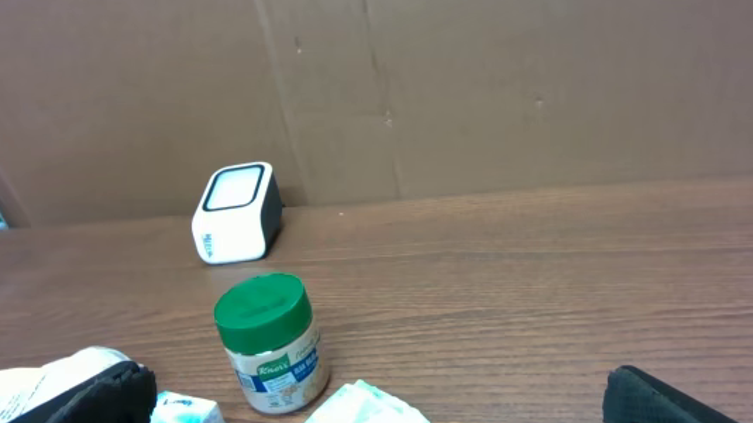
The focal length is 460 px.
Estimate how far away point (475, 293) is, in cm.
42.6
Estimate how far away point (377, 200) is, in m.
0.671
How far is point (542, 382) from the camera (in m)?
0.319
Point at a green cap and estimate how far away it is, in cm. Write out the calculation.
Location: (261, 312)
Edges: (219, 329), (307, 298)
Size in pixels = √((307 - 219)² + (329 - 298)²) = 93 px
Physical size ≈ 6.1 cm
Depth = focal length × physical size / size in pixels = 460 × 6.1 / 93 = 30.2 cm
